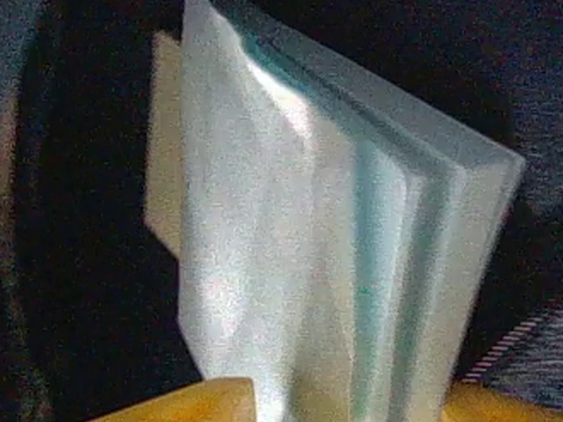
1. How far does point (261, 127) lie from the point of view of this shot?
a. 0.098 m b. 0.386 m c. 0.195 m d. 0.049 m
a
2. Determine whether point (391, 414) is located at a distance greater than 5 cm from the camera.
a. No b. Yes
b
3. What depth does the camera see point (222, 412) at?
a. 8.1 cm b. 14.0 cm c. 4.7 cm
a
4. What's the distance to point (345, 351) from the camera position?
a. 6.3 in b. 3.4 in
b
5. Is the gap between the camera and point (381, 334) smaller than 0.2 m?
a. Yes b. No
a
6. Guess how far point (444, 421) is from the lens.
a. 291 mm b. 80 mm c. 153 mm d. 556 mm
b
